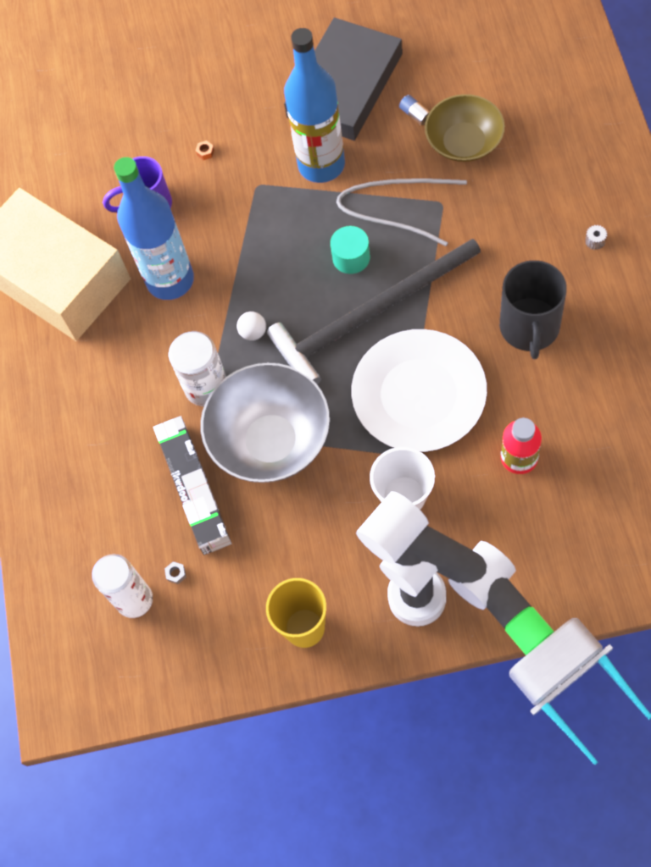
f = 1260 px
How far into the scene is the bottle at (314, 113), counting from the camera? (in metres) Leave out the unit. -> 1.85
In three-dimensional space, how far apart are the ball at (251, 326) and the bottle at (314, 113)? (in metres) Leave out the unit. -> 0.32
Does the spot at pixel (591, 751) appear closer to the camera than the spot at pixel (251, 416) in this picture? -> nope
How far away does the bowl at (264, 422) sit from the point where this was shot? (in metres) Leave out the unit. -> 1.86
The ball at (251, 326) — depth? (in metres) Leave out the unit. -> 1.88
Need depth of the spot at pixel (342, 35) from the camera. (in metres) Leave out the unit. -> 2.08
From this vantage point, how far off is the spot at pixel (89, 642)? (in metres) Leave out the unit. -> 1.76
Can you tell how far the spot at pixel (316, 137) is from the camera? (in metres) Leave out the unit. -> 1.91
